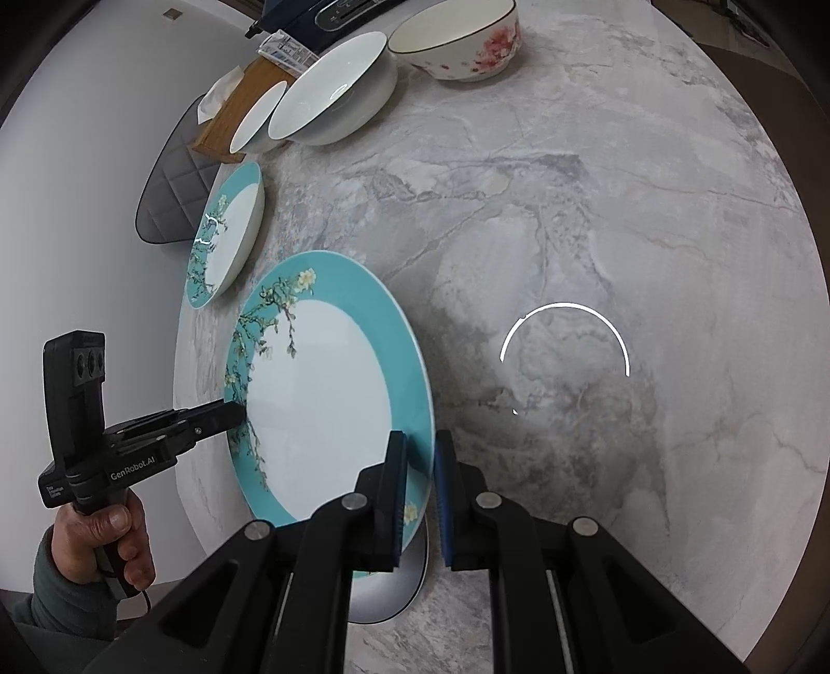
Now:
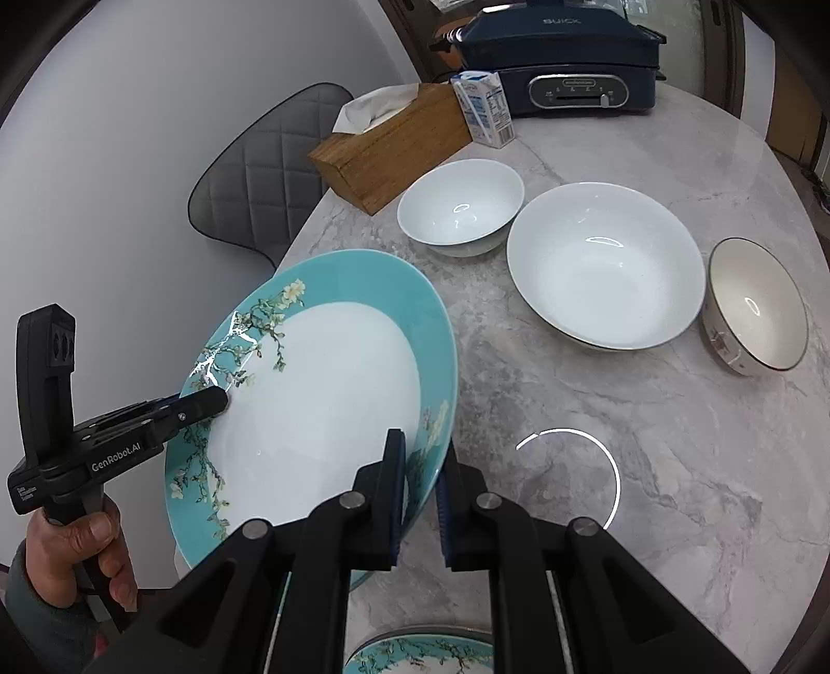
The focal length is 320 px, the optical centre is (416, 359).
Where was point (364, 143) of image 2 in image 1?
[215, 120]
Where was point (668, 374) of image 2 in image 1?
[408, 120]
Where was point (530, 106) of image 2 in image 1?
[327, 33]
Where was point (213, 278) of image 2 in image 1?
[178, 277]
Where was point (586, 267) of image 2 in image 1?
hidden
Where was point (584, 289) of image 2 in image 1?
hidden
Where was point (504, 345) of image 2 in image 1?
[299, 177]
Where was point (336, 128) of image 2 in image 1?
[199, 122]
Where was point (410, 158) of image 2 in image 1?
hidden
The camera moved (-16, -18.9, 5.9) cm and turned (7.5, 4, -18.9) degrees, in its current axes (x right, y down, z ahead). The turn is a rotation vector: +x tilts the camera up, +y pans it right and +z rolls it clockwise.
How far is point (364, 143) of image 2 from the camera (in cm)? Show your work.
Match in image 1: (215, 120)
Lens distortion: too large to triangulate
Depth by eye ≈ 31.9 cm
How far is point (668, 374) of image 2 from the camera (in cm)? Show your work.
Match in image 1: (408, 120)
Lens distortion: too large to triangulate
Depth by eye ≈ 19.6 cm
